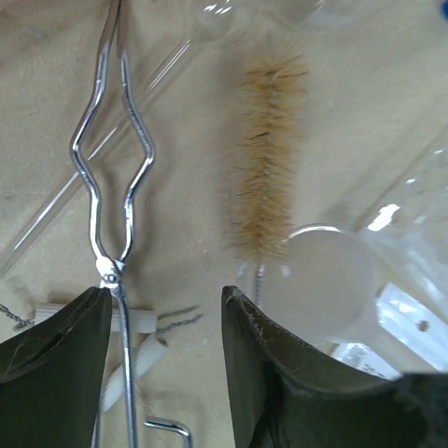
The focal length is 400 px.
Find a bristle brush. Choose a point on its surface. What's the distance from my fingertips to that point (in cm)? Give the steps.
Where the fingertips would meet: at (165, 296), depth: about 14.8 cm
Bristle brush: at (274, 81), depth: about 17.9 cm
Ahead = object depth - fingertip depth = 17.9 - 14.8 = 3.1 cm
Right of the fingertips: about 4.8 cm
Down from the fingertips: about -9.1 cm
Distance = sqrt(ahead^2 + right^2 + down^2) = sqrt(3.1^2 + 4.8^2 + (-9.1)^2) = 10.7 cm
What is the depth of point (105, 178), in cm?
18.2
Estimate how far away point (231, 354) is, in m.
0.12
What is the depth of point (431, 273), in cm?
20.2
